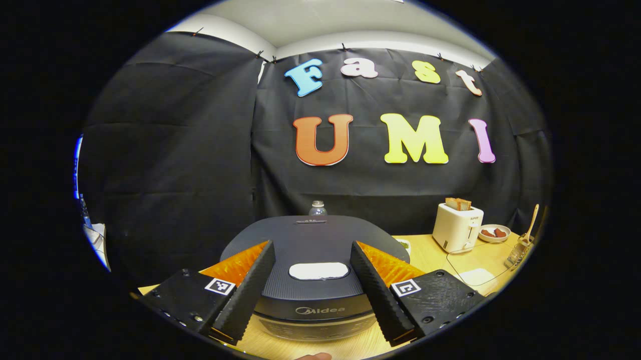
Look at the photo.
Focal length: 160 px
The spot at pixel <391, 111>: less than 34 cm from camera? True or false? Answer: False.
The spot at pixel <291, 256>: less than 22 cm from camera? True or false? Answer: True.
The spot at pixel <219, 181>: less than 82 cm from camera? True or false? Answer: True.
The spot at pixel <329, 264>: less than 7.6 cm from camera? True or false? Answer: False.
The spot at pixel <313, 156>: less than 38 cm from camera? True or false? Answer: False.
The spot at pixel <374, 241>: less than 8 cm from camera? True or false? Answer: False.
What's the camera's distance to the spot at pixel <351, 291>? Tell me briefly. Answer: I'd say 9.4 cm.
